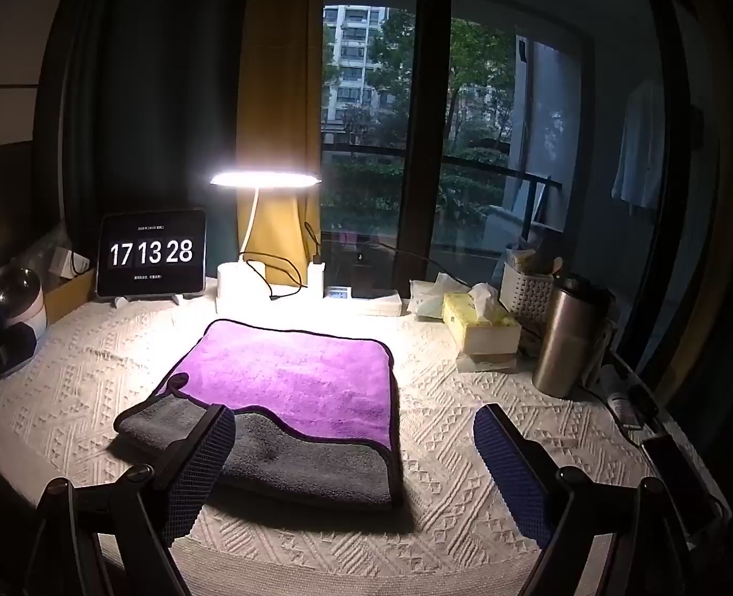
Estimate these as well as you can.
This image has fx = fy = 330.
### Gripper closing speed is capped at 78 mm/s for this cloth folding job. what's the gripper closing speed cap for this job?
The gripper closing speed is capped at 78 mm/s.

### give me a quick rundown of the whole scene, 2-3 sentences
A partly folded two-tone cloth lies on a table with a textured pale cover, with two gripper jaws open in the foreground. Around the back are a digital clock display, a lit lamp, tissues, a small basket and a metal tumbler. Behind the table, glass doors look out on trees and a building.

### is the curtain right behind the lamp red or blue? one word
Yellow

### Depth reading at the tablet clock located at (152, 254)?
Approx. 55.6 cm.

